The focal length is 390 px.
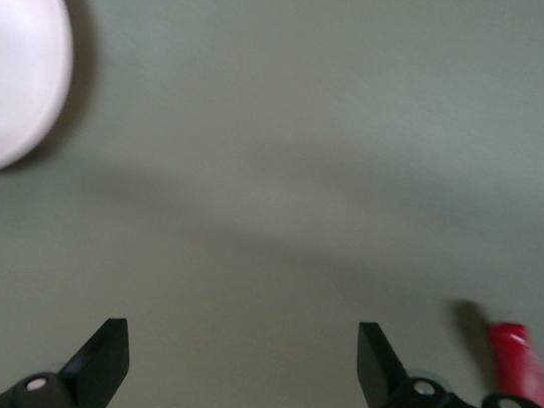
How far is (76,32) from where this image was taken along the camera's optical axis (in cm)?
28.1

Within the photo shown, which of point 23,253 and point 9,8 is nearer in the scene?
point 9,8

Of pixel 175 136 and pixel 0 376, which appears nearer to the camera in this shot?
pixel 175 136

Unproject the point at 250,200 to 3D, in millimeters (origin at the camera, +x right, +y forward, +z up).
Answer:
(-18, 322, 3)

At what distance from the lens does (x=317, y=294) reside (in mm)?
347

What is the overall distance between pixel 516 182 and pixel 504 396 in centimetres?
28.1

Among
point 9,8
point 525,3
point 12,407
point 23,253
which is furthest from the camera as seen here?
point 23,253

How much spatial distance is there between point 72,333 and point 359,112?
31.1 centimetres

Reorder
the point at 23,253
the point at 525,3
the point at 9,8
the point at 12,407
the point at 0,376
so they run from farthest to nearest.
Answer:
the point at 0,376
the point at 23,253
the point at 525,3
the point at 9,8
the point at 12,407

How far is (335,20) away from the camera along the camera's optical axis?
0.290 m

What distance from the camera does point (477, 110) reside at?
1.024 feet

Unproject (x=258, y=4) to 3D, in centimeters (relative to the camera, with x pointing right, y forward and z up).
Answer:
(-1.0, 28.4, 14.7)

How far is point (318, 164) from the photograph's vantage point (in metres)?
0.317

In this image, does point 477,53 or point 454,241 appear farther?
point 454,241

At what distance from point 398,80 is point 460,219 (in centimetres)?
13.1

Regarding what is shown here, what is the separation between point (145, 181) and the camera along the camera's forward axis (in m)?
0.313

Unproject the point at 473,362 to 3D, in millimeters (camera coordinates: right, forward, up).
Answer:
(193, 375, -151)

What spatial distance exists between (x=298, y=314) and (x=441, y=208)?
0.508 feet

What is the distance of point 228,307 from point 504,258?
250 millimetres

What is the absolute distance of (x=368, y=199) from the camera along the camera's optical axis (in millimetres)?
327

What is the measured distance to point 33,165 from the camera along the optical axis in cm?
30.5

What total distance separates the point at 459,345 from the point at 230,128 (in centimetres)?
29.1

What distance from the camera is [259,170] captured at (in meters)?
0.316
